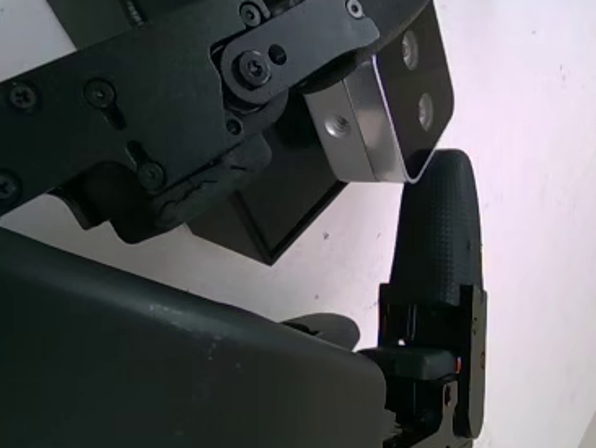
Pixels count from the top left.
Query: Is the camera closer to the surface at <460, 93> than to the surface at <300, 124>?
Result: no
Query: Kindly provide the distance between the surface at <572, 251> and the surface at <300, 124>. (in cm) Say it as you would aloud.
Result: thirty-eight centimetres
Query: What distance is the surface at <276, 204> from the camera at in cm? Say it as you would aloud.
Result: eighteen centimetres
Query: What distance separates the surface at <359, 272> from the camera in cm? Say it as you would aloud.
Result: twenty-eight centimetres
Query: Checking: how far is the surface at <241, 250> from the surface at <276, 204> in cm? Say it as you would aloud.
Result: two centimetres
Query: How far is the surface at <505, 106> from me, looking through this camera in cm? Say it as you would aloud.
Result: thirty-five centimetres
